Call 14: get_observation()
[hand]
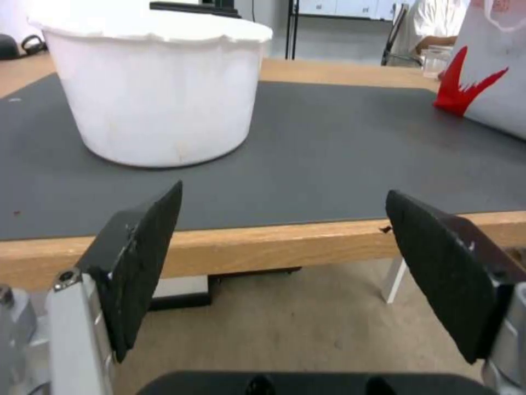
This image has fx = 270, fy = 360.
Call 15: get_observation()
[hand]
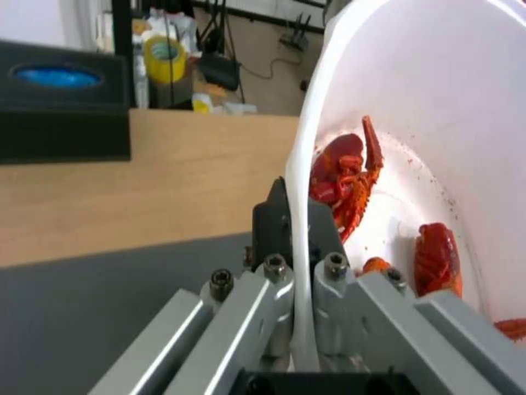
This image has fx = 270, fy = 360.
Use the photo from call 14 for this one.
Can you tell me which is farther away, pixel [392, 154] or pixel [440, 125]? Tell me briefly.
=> I'd go with pixel [440, 125].
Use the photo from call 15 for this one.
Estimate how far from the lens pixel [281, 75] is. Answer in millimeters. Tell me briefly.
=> 2538 mm, roughly.
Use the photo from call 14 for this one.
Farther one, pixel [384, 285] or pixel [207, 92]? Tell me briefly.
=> Pixel [384, 285] is the farther one.
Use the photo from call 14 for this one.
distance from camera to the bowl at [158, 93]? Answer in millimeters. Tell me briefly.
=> I'd say 233 mm.
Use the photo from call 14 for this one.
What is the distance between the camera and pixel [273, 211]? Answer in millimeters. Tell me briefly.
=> The depth is 232 mm.
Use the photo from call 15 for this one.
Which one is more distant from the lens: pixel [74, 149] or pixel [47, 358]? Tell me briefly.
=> Farther: pixel [74, 149]
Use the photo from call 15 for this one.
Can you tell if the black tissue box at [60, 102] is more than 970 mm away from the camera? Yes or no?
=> no
